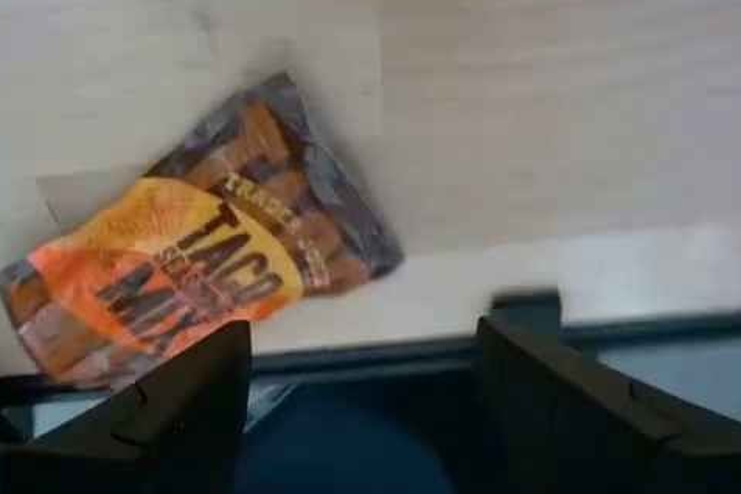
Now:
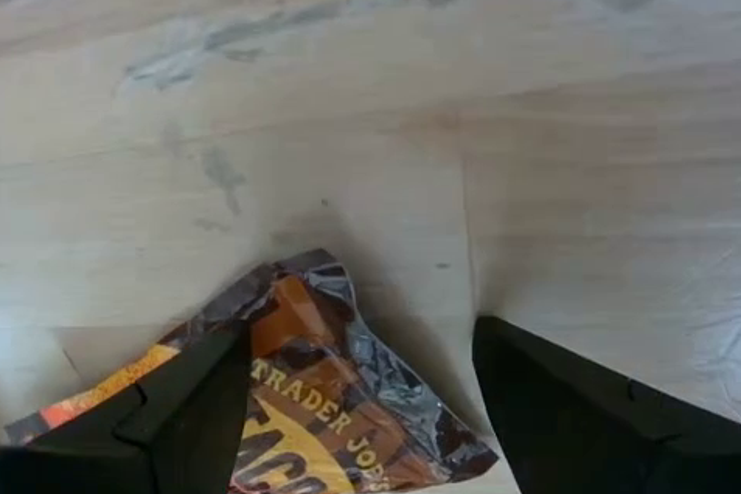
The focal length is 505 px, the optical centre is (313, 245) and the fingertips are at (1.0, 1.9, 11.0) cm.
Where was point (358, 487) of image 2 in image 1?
[305, 282]
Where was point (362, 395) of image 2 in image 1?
[310, 203]
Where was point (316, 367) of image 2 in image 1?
[276, 179]
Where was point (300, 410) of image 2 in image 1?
[264, 215]
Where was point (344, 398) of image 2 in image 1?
[296, 205]
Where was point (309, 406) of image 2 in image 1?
[271, 211]
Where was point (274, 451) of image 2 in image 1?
[243, 250]
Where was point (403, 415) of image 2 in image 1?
[341, 219]
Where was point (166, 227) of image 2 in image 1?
[154, 69]
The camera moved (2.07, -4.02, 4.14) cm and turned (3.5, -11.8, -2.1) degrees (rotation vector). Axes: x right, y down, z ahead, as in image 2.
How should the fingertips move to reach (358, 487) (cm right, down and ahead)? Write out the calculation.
In image 1: (305, 282)
Lens distortion: small
Corrected for the turn = (305, 282) rotated by (-3.5, 11.8, 2.1) degrees = (408, 316)
Parallax in y = 316 - 487 = -171 px
Pixels from centre = 316 - 245 = 71 px
Depth = (focal length · move down - pixels from centre · move ahead) / parallax = (505 · (-4.02) - 71 · 4.14) / (-171) = (-2030.1 - 293.94) / (-171) = -2324.04 / (-171) = 13.6 cm
Right of the camera = (x - centre x) · depth / focal length = (358 - 313) · 13.6 / 505 = 1.2 cm
Down from the camera = (y - centre y) · depth / focal length = (487 - 245) · 13.6 / 505 = 6.5 cm
From the fingertips = (right, down, depth) - fingertips = (1.2, 6.5, 13.6) - (1.0, 1.9, 11.0) = (0.2, 4.6, 2.6) cm
Would closing now pinch that exact spot? no
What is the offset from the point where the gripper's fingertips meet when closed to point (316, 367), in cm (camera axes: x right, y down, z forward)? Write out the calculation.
In image 1: (276, 179)
Lens distortion: small
Corrected for the turn = (276, 179) rotated by (-3.5, 11.8, 2.1) degrees = (382, 211)
Parallax in y = 211 - 367 = -156 px
Pixels from centre = 211 - 245 = -34 px
Depth = (focal length · move down - pixels from centre · move ahead) / parallax = (505 · (-4.02) - (-34) · 4.14) / (-156) = (-2030.1 - (-140.76)) / (-156) = -1889.34 / (-156) = 12.1 cm
Right of the camera = (x - centre x) · depth / focal length = (316 - 313) · 12.1 / 505 = 0.1 cm
Down from the camera = (y - centre y) · depth / focal length = (367 - 245) · 12.1 / 505 = 2.9 cm
From the fingertips = (right, down, depth) - fingertips = (0.1, 2.9, 12.1) - (1.0, 1.9, 11.0) = (-0.9, 1.0, 1.1) cm
Would closing now pinch that exact spot? maybe
